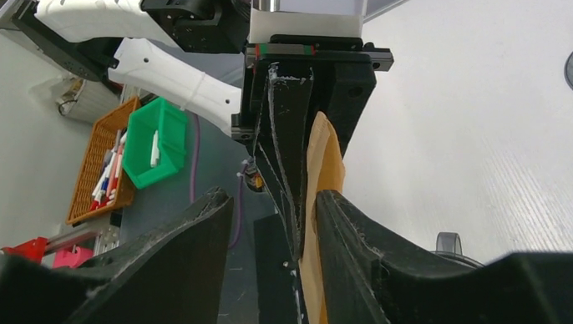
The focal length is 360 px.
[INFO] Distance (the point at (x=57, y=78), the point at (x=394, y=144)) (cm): 286.6
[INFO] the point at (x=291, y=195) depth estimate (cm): 21.3
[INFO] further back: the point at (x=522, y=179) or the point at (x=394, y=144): point at (x=394, y=144)
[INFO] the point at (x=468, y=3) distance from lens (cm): 58.7
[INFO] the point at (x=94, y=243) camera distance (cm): 85.2
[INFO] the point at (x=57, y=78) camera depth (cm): 262.5
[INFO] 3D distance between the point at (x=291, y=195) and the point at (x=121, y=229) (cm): 71.1
